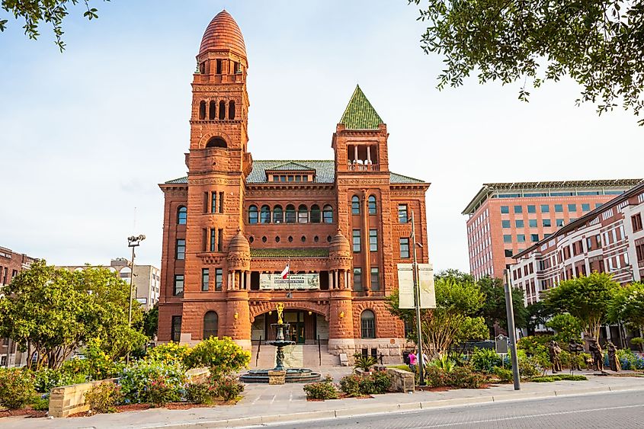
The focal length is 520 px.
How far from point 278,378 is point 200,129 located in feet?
102

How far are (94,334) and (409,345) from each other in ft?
101

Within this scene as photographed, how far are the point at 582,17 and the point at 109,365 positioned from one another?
1959cm

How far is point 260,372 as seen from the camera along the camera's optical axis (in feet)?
94.1

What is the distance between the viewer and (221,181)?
49188 mm

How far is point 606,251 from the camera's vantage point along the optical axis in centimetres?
5747

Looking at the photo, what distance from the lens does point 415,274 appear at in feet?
79.3

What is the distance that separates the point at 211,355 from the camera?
27.0 m

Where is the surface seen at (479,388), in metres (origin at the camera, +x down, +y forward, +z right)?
(7.28, 21.55, 6.58)

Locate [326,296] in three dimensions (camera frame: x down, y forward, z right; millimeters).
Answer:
(7460, 47281, 418)

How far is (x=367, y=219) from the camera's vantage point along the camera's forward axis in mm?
50781

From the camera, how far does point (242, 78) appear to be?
52.6 m

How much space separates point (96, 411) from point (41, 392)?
3.81m

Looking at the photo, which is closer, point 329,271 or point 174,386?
point 174,386

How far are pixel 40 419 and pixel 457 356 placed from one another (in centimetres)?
2120

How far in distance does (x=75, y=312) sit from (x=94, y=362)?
3248 mm

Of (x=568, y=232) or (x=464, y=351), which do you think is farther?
(x=568, y=232)

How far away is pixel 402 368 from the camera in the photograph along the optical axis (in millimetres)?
33625

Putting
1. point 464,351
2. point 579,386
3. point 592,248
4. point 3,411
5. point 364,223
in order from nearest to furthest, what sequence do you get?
1. point 3,411
2. point 579,386
3. point 464,351
4. point 364,223
5. point 592,248

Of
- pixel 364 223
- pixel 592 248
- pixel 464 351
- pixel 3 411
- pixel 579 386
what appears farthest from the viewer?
pixel 592 248

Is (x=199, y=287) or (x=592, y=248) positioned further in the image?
(x=592, y=248)

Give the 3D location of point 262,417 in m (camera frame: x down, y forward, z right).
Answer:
(6.03, 15.33, -1.76)

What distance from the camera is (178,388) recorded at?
1891cm
